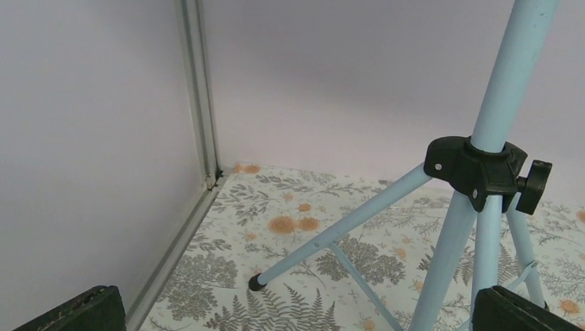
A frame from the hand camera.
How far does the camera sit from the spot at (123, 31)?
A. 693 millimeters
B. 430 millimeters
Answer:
B
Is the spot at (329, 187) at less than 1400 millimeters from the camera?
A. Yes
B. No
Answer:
A
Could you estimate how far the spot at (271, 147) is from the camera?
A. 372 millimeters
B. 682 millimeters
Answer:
B
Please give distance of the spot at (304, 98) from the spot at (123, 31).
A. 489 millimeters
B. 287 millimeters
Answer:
B
